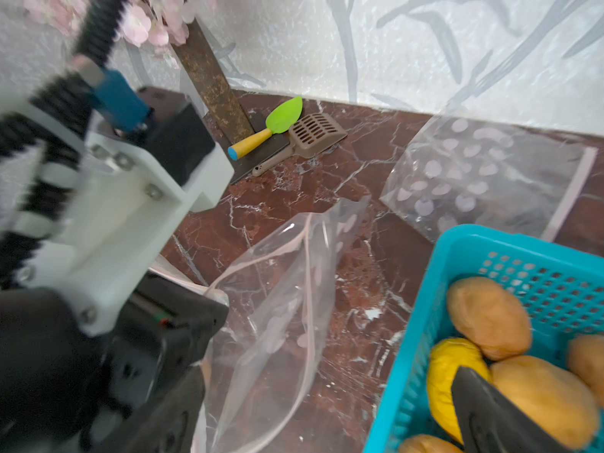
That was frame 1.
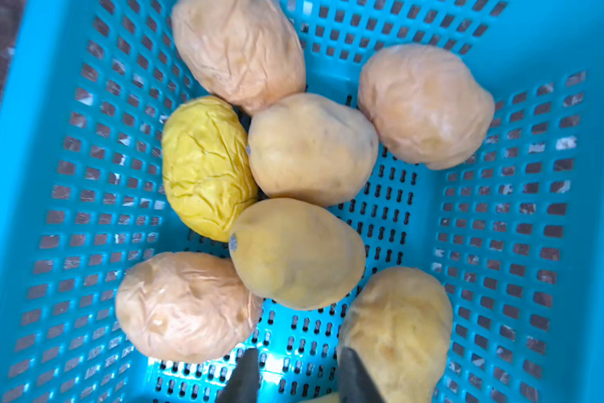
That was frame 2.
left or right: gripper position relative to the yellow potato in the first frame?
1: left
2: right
1
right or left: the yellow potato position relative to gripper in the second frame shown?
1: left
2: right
1
